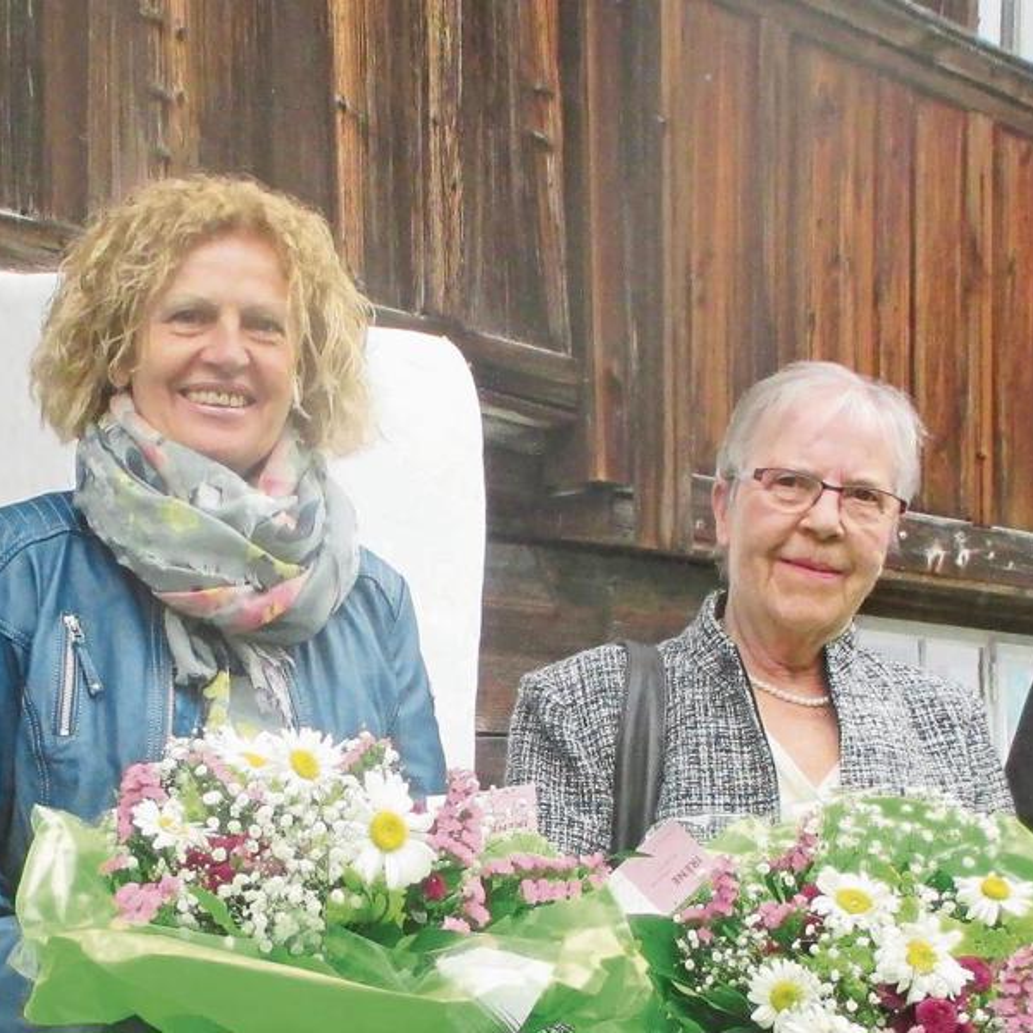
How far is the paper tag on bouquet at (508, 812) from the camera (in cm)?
248.6
